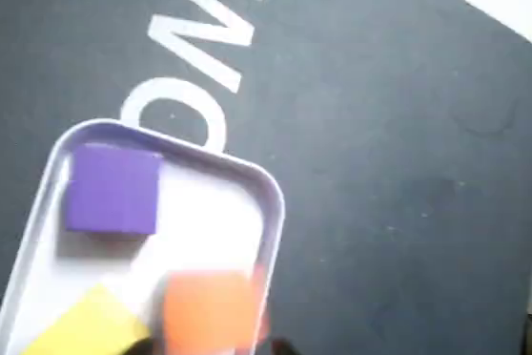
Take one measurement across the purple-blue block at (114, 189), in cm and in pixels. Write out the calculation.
Real span: about 2.3 cm
Edge pixels: (68, 185), (157, 193)
Apparent span = sqrt((157 - 68)^2 + (193 - 185)^2) = 89 px
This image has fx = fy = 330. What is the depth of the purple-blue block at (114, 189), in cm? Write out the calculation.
Depth = focal length * real span / apparent span = 330 * 2.3 / 89 = 8.5 cm
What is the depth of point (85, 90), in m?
0.102
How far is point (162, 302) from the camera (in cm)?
11.0
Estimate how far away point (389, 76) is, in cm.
13.3
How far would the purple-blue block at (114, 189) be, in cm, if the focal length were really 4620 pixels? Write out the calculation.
Depth = focal length * real span / apparent span = 4620 * 2.3 / 89 = 119.4 cm
